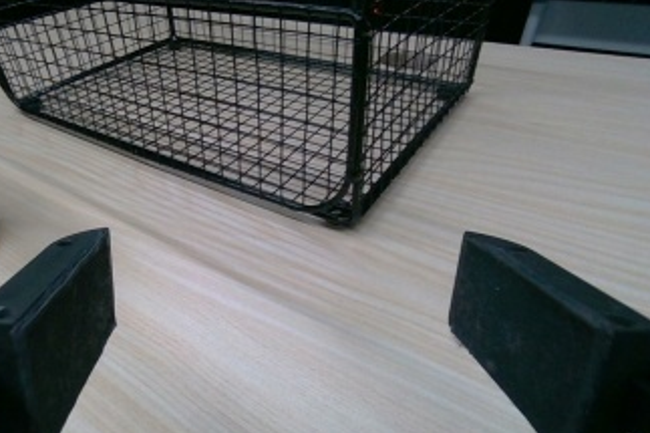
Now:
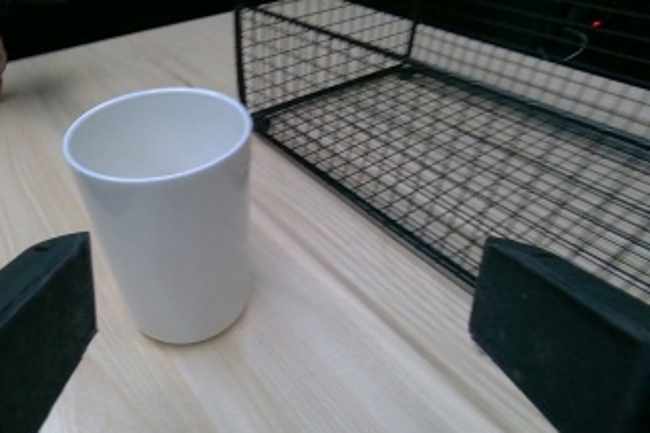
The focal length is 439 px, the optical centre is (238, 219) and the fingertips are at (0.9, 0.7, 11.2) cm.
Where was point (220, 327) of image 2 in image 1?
out of view
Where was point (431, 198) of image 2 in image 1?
[190, 130]
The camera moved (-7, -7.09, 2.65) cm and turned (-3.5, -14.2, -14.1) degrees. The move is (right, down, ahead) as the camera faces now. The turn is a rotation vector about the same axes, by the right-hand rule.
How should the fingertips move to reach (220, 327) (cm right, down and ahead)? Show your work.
In image 1: out of view, so can't triangulate
Depth by eye ≈ 21.0 cm
Right of the camera = (x - centre x) × depth / focal length = (220 - 238) × 21.0 / 439 = -0.9 cm
Down from the camera = (y - centre y) × depth / focal length = (327 - 219) × 21.0 / 439 = 5.2 cm
From the fingertips = (right, down, depth) - fingertips = (-0.9, 5.2, 21.0) - (0.9, 0.7, 11.2) = (-1.8, 4.5, 9.8) cm
Is that point where the fingertips would close? no
